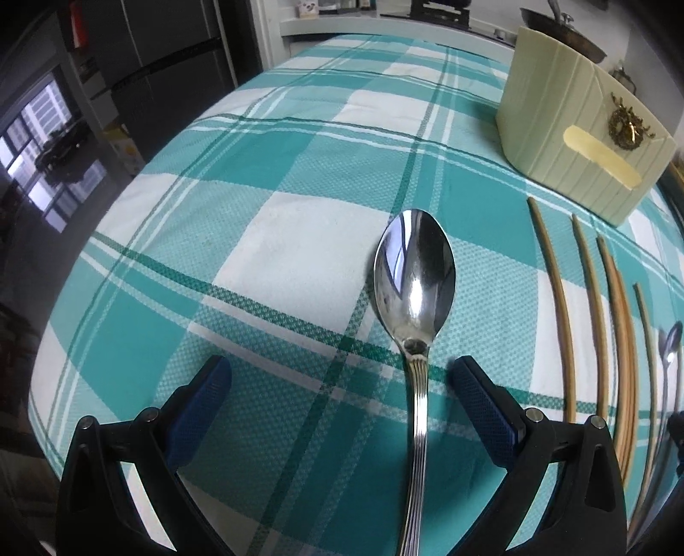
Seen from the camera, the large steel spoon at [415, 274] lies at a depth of 12cm.
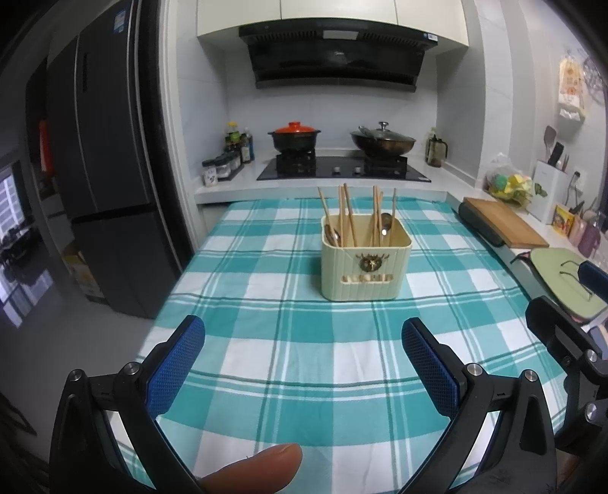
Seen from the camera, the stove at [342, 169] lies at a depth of 100cm.
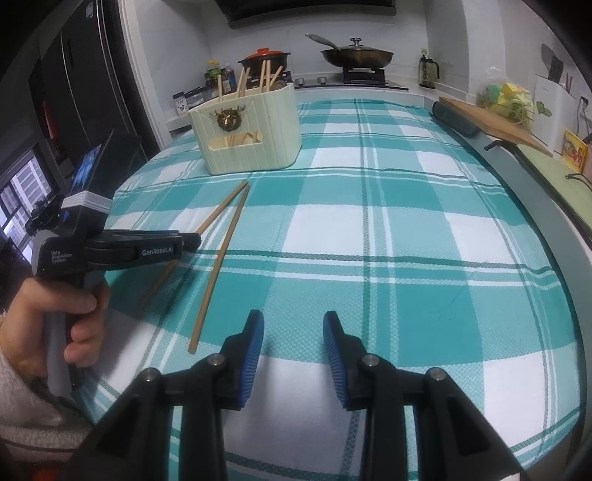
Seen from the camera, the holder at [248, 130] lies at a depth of 29cm.
